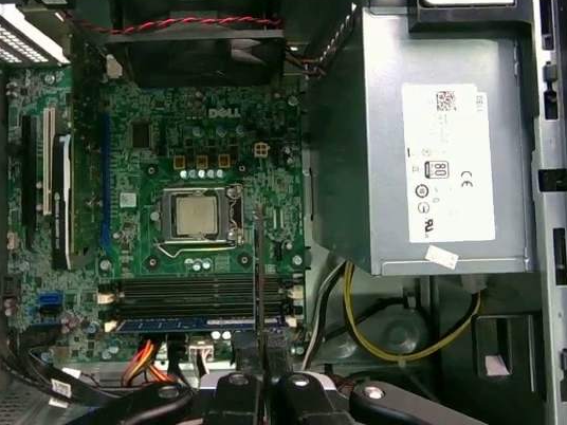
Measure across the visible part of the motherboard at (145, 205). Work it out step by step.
Real span ≈ 24.2 cm
Opposite edges: (9, 200), (302, 212)
Span in pixels = sqrt((302 - 9)^2 + (212 - 200)^2) = 293 px
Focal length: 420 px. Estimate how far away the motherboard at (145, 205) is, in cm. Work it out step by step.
Distance = focal length * real span / span in pixels = 420 * 24.2 / 293 = 34.7 cm
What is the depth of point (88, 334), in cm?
33.8
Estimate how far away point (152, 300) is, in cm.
33.9
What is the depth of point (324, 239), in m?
0.311
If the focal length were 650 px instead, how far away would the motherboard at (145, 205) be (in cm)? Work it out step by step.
Distance = focal length * real span / span in pixels = 650 * 24.2 / 293 = 53.7 cm
